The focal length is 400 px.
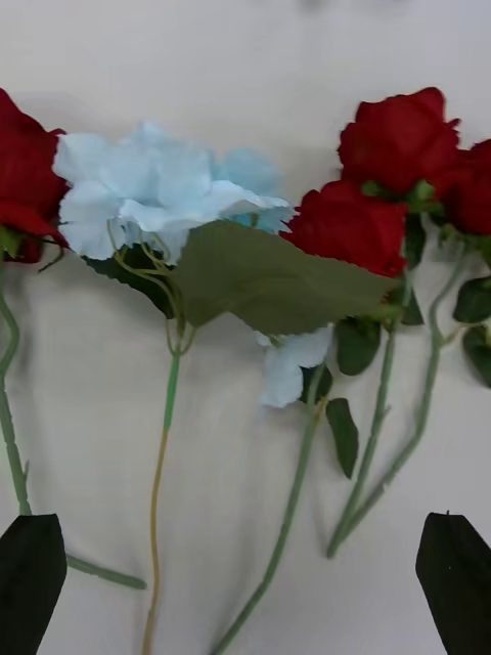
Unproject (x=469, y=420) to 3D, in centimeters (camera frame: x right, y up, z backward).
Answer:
(17.4, -7.1, -30.7)

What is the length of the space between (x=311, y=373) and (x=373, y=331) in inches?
2.06

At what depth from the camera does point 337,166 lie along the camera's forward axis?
0.298 m

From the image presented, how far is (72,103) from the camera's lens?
26.0 centimetres

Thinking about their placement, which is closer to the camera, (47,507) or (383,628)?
(47,507)

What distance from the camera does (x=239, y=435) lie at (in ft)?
0.883

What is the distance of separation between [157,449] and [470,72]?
38.7 cm

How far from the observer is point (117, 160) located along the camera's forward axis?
204 millimetres

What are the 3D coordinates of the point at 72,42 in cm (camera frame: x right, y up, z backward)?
(-11.3, 18.9, -26.3)

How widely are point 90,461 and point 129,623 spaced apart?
10.4cm

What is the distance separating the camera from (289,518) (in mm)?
266

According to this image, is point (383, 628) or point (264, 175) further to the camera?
point (383, 628)

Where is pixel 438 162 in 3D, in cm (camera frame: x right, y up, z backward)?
(11.8, 10.0, -24.1)

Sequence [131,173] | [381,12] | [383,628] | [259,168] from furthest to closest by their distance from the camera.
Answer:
[381,12] → [383,628] → [259,168] → [131,173]

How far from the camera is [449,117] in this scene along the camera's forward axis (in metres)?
0.323

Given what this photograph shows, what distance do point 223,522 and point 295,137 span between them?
27.4cm

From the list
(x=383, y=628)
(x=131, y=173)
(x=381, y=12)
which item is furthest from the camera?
(x=381, y=12)

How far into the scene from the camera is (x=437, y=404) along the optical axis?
302 millimetres

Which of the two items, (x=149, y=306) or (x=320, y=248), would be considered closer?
(x=320, y=248)

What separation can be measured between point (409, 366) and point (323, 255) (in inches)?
4.94

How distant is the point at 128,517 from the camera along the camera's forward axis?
0.823ft

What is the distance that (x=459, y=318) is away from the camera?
30.6 cm

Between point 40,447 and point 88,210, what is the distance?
14.6cm
